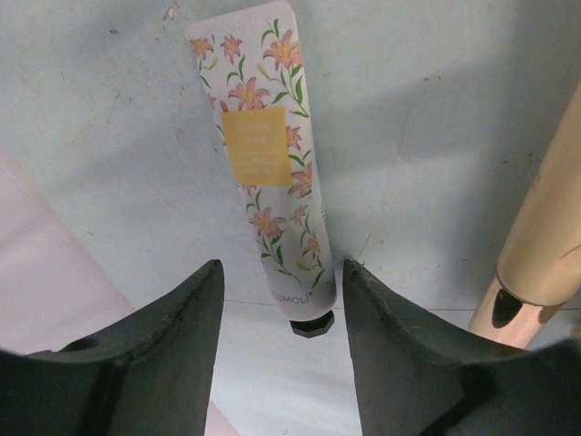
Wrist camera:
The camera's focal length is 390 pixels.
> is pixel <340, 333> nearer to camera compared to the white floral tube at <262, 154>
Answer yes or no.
no
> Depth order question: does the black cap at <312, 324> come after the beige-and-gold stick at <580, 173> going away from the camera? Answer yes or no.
yes
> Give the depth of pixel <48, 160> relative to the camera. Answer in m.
0.218
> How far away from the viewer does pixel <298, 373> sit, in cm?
23.0
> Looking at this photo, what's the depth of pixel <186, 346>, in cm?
9.0
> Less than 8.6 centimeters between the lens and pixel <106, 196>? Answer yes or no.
no
